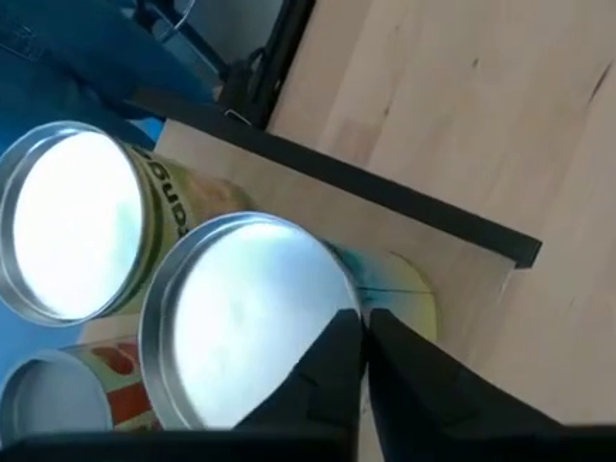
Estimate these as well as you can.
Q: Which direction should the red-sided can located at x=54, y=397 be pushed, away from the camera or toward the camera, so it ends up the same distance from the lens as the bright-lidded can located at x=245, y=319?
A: Toward the camera
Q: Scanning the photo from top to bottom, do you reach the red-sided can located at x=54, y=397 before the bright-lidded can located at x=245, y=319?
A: No
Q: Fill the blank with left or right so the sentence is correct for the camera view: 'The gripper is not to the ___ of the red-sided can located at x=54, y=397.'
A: Left
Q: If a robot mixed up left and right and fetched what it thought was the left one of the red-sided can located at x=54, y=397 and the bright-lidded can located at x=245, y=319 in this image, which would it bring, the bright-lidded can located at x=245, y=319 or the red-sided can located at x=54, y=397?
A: The bright-lidded can
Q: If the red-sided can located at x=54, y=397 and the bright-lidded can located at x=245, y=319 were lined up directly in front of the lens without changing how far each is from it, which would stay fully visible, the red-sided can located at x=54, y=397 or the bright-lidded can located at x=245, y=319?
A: The bright-lidded can
